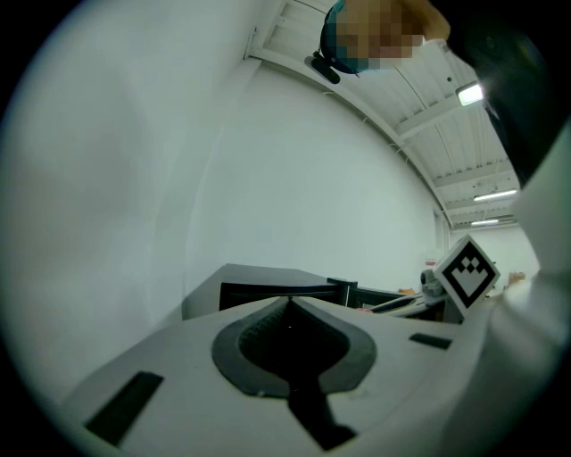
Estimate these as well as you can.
Depth reading at the point at <361, 206> (cm)?
103.9 centimeters
Camera-to-point at <281, 203> range (cm)?
72.5 centimeters
Where along the depth axis is the point at <243, 164>, counting from the camera (cm)?
64.3 centimeters
Tell me how far into the scene the point at <182, 137> sits, measured from the camera. In cm, please.
48.4 centimeters
